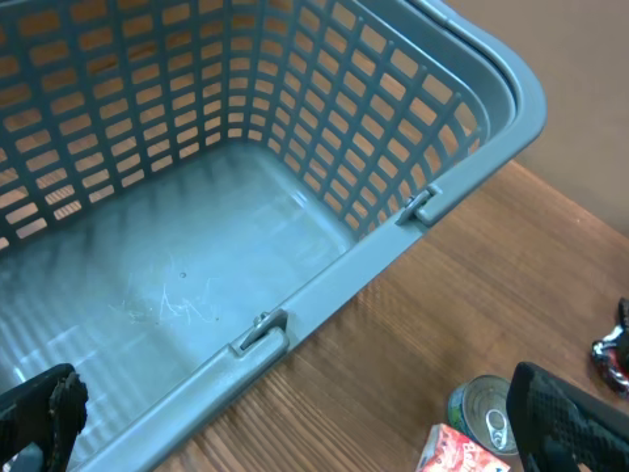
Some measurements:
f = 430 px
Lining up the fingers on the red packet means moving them 5.8in to the right and 11.0in down.
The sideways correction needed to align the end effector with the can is 6.9in to the right.
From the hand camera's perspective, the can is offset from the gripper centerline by 10.5in down.
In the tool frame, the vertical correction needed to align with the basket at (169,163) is 2.5in down.
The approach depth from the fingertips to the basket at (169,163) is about 15.5in.
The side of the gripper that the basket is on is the left.
